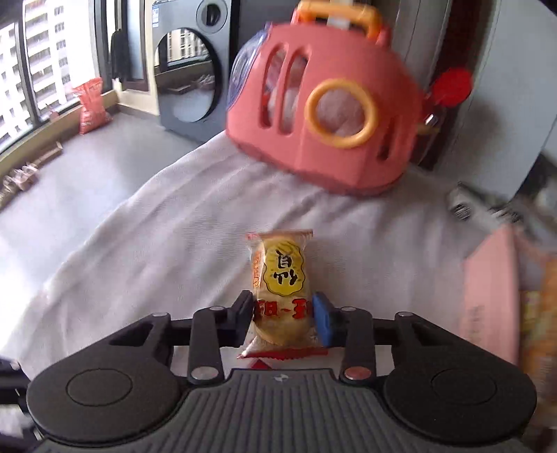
More than 70 in between the camera and the point at 451,94?
no

Which sits in front relative to the camera, the point at 84,178 or the point at 321,261?
point at 321,261

how far apart the point at 84,178 and the point at 451,94
Give it in inches. Just the number.
69.0

Range to the point at 264,22 (inches)? Just the number.
29.2

please estimate depth for the point at 194,247
Give it in inches. Just the number.
7.6

In this picture, how far from the camera is the point at 251,283 (inches)? Just the number.
7.0

